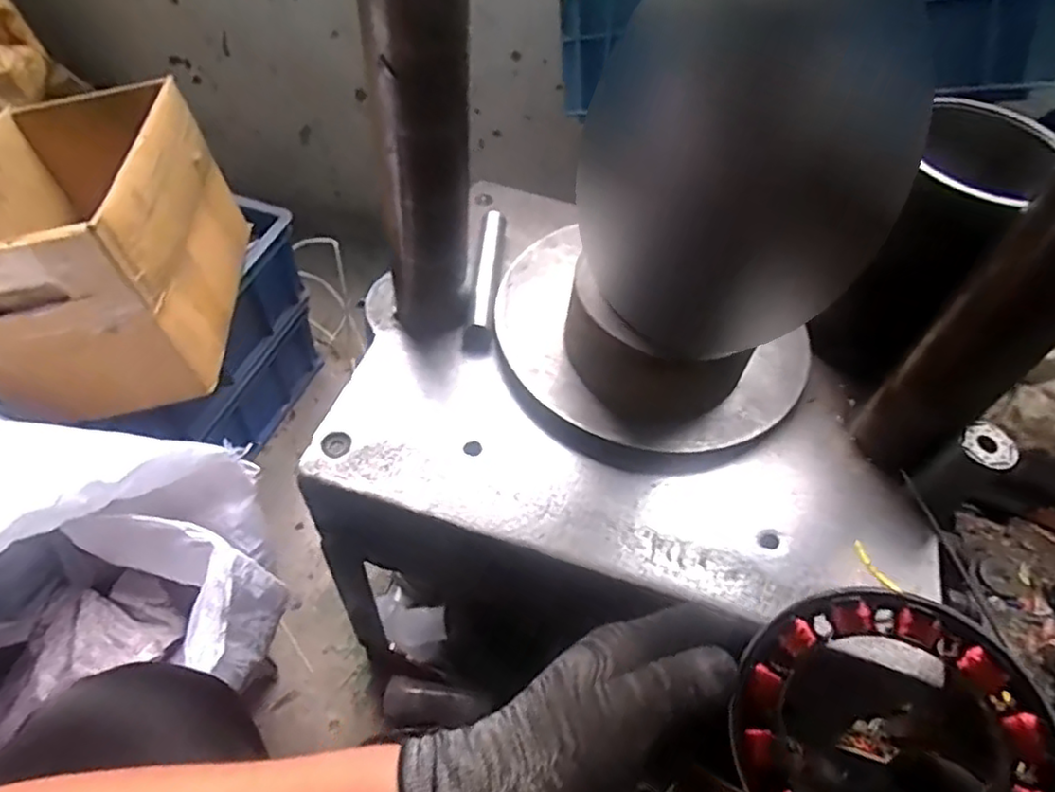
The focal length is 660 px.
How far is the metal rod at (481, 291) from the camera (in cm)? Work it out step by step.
Edges: (498, 211), (474, 356)
True span ~ 13.2 cm
Span in pixels = sqrt((498 - 474)**2 + (356 - 211)**2) = 147 px
Depth = focal length * true span / span in pixels = 660 * 13.2 / 147 = 59.3 cm
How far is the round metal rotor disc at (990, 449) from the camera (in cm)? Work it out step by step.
Edges: (963, 433), (1018, 461)
True span ~ 4.2 cm
Span in pixels = sqrt((1018 - 963)**2 + (461 - 433)**2) = 62 px
Depth = focal length * true span / span in pixels = 660 * 4.2 / 62 = 44.7 cm
